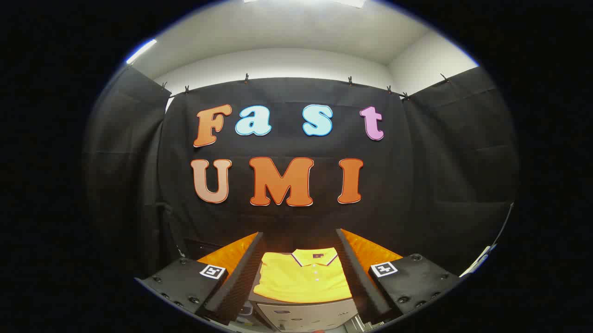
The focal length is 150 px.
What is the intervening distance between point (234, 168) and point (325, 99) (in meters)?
0.871

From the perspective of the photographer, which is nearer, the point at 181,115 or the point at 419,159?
the point at 181,115

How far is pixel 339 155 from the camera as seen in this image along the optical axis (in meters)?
0.961

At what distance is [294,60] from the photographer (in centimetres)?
113.9

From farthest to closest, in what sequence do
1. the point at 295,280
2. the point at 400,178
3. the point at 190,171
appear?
the point at 400,178
the point at 190,171
the point at 295,280

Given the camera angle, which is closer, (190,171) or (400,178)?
(190,171)

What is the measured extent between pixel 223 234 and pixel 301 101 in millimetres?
1220

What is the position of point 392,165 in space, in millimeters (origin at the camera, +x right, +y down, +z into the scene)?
(700, -59, 1003)

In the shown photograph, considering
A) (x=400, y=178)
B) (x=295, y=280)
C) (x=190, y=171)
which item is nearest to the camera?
(x=295, y=280)

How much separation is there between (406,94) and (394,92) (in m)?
0.359

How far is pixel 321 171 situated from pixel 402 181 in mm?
682

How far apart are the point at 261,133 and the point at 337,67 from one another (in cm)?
120.6

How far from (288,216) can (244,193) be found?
31.8 centimetres

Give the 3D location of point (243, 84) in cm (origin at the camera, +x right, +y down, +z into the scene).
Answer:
(-45.5, -81.1, 96.7)

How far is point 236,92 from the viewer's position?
3.133 feet

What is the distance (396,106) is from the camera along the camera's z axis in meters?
1.102

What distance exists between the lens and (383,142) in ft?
3.345

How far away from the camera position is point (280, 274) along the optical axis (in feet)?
1.242

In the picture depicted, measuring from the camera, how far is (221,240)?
0.871m

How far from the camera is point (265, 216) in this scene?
89.2 centimetres

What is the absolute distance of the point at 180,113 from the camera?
0.878 meters

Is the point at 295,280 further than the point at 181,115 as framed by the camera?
No

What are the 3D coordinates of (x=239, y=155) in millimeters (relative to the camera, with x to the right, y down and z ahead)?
(-383, -123, 901)
